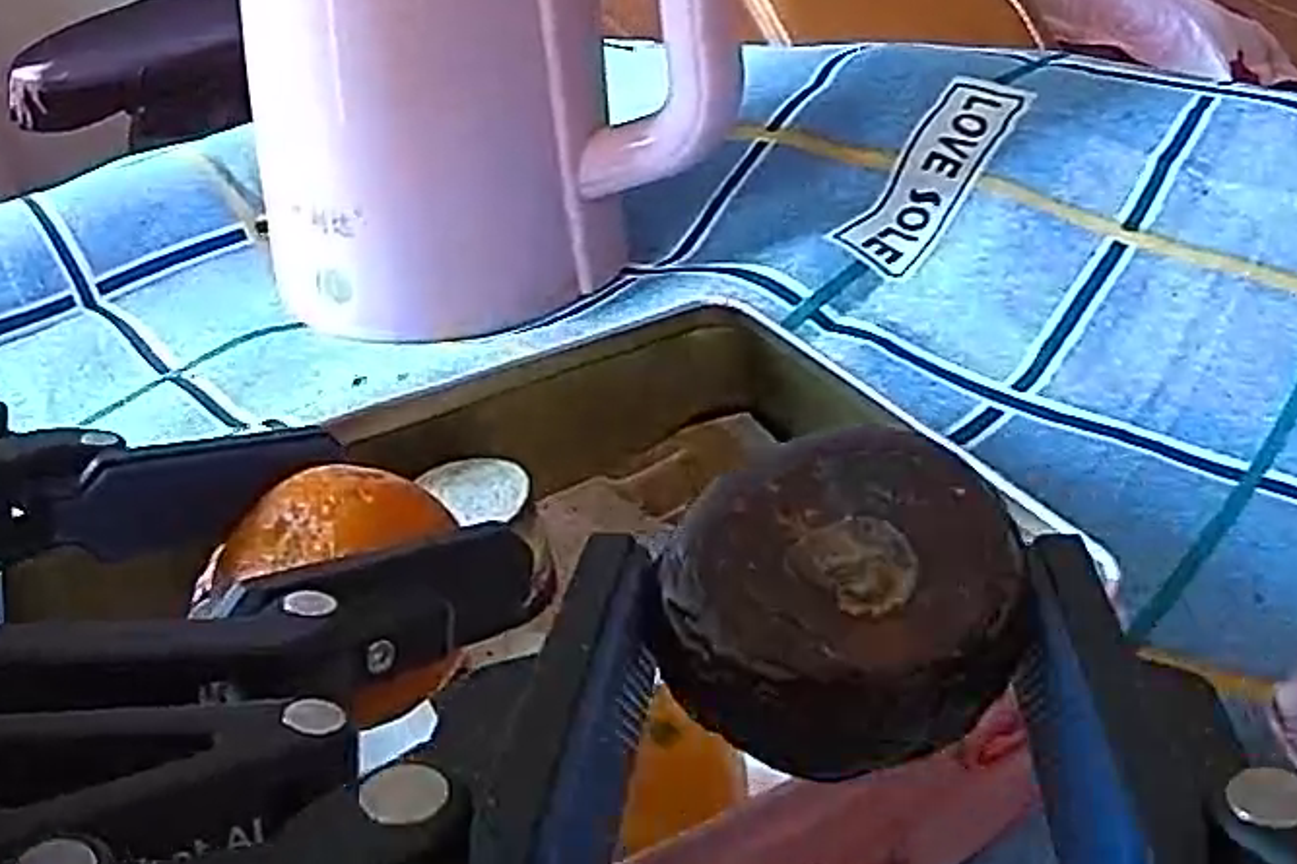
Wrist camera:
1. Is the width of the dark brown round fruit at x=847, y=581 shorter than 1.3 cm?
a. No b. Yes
a
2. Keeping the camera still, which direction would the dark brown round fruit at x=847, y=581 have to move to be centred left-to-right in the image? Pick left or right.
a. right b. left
b
